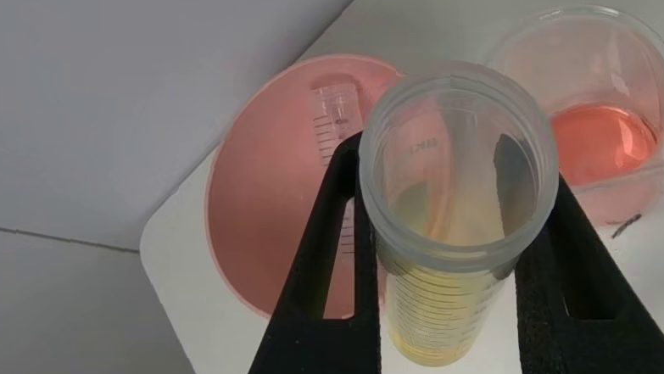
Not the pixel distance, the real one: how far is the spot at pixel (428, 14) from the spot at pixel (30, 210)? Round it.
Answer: approx. 30 centimeters
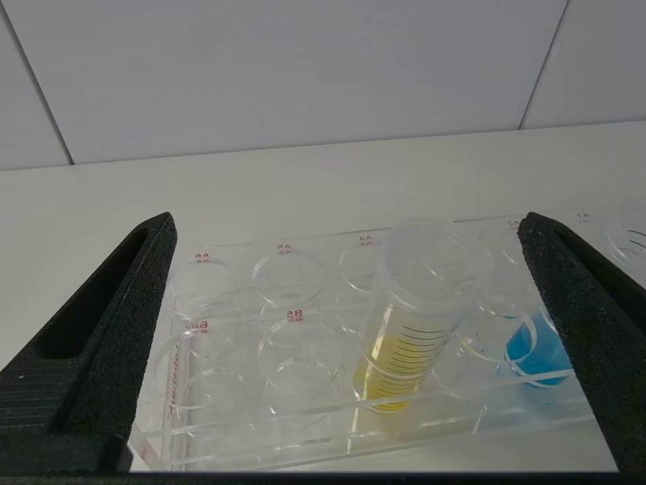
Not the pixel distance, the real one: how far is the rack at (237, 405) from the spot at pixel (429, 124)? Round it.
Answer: approx. 29 centimeters
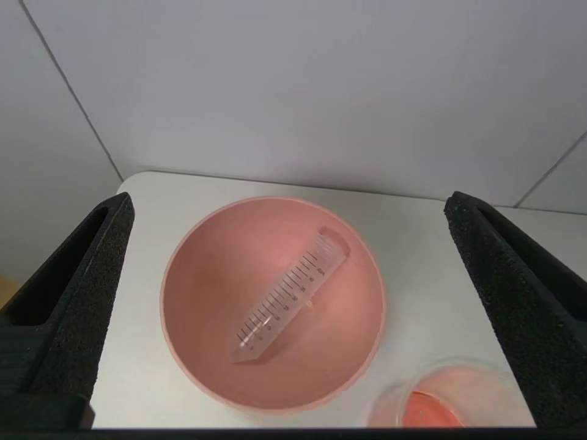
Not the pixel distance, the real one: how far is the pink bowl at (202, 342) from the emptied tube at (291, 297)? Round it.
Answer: approx. 7 centimeters
